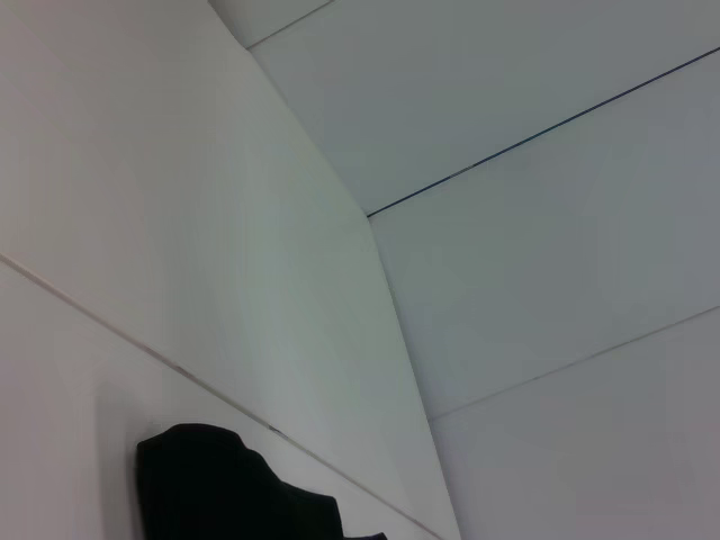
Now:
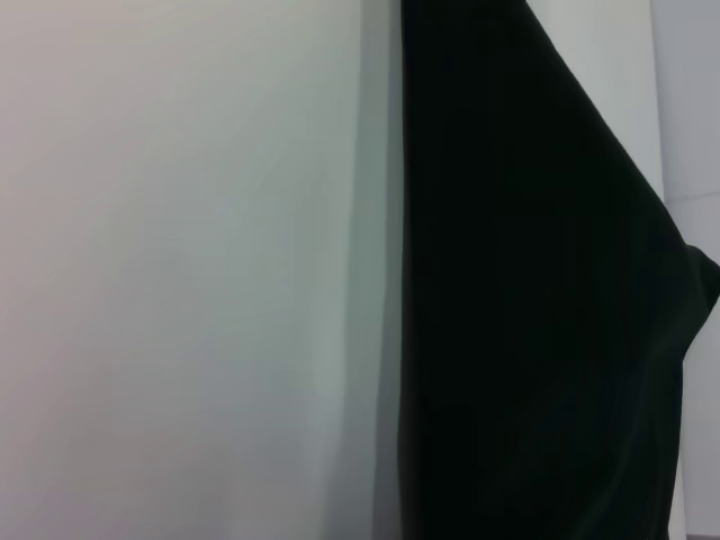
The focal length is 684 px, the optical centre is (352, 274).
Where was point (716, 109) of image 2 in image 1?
[448, 342]
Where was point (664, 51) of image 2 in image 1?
[400, 299]
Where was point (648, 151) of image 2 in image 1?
[402, 395]
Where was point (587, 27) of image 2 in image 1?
[318, 343]
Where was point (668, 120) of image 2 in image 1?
[416, 356]
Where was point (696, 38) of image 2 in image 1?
[421, 286]
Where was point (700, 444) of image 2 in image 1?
out of view
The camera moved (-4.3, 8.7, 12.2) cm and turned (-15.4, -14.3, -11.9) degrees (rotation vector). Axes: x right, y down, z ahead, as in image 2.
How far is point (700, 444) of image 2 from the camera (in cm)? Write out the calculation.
Match in image 1: out of view, so can't triangulate
Depth by eye ~ 72.2 cm
